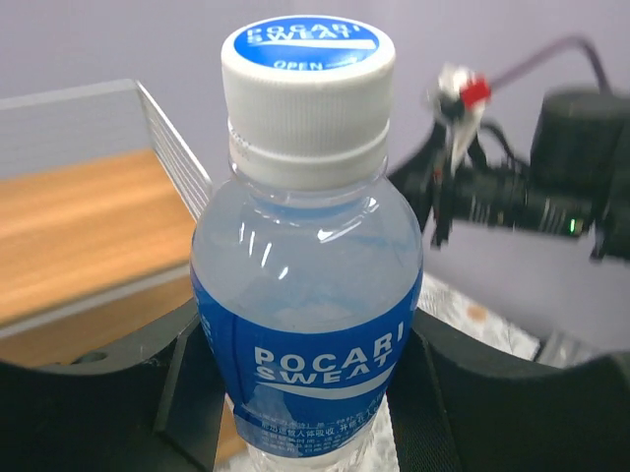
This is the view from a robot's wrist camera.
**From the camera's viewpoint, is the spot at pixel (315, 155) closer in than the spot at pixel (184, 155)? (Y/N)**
Y.

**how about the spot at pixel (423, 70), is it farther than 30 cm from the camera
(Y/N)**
Y.

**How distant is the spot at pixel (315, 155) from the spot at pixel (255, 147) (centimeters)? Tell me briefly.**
Straight line: 1.1 cm.

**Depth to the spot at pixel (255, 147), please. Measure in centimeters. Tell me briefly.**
6.8 cm or so.

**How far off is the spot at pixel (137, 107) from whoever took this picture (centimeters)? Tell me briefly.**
39.0 cm or so.

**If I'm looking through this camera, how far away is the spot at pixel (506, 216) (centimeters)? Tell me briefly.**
33.1 cm, roughly.

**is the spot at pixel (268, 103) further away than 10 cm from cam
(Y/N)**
N.

